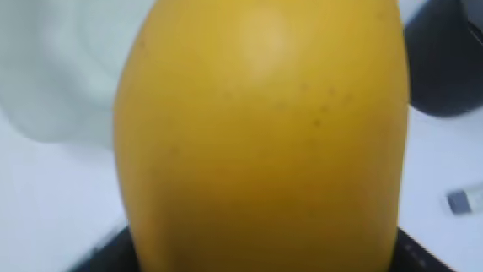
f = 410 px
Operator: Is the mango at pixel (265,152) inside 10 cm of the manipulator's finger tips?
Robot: yes
